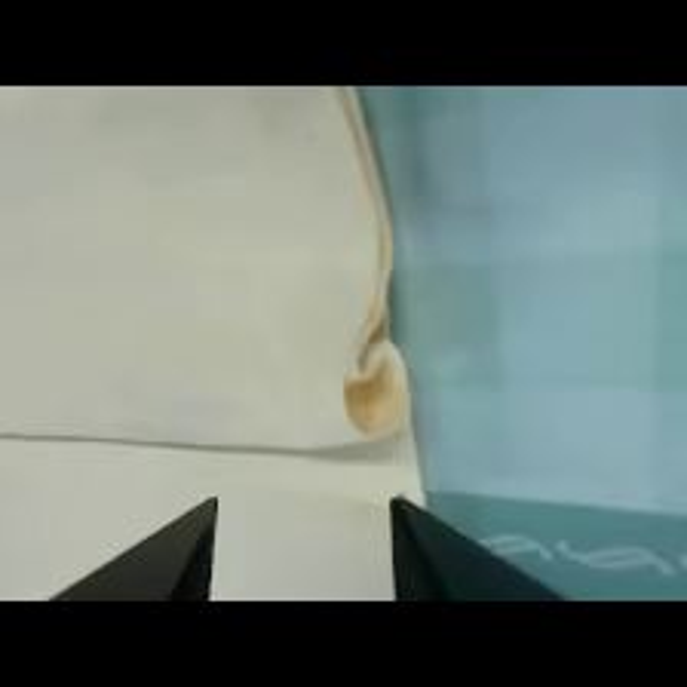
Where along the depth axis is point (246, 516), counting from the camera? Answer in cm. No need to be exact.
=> 31
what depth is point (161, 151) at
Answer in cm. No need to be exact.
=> 24
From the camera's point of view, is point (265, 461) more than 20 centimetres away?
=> Yes
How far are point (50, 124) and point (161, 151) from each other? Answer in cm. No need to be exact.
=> 5
